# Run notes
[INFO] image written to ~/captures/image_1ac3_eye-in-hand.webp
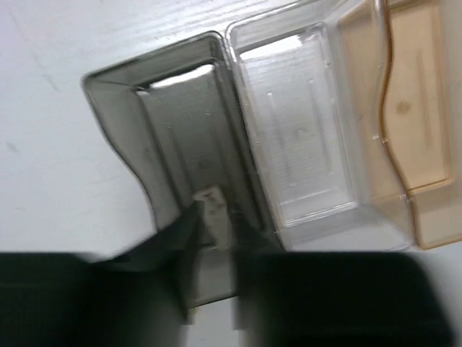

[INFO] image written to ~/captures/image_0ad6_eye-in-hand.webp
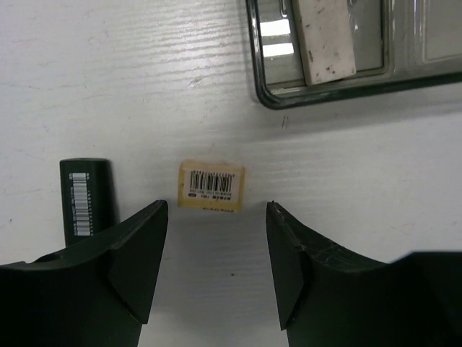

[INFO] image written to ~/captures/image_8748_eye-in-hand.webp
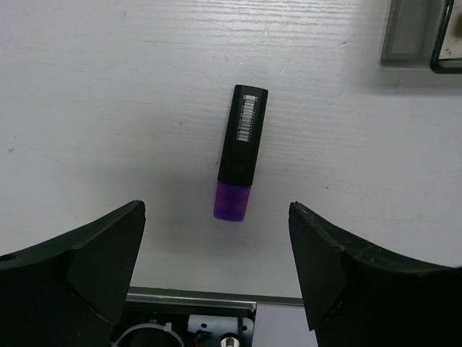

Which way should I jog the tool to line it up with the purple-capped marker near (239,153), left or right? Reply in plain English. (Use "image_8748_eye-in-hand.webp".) Pretty sure it's right.
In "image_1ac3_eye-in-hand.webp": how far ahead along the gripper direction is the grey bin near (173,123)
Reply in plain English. 0.088 meters ahead.
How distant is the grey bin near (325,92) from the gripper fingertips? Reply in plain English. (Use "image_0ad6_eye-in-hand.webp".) roughly 0.080 meters
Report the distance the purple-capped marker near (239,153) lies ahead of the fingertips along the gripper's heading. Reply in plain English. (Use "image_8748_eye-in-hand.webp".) Roughly 0.064 meters ahead of the tips.
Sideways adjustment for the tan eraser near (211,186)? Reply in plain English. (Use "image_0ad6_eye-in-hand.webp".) 0.002 meters to the left to line up with the tan eraser near (211,186).
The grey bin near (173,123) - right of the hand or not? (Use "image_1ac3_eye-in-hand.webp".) No
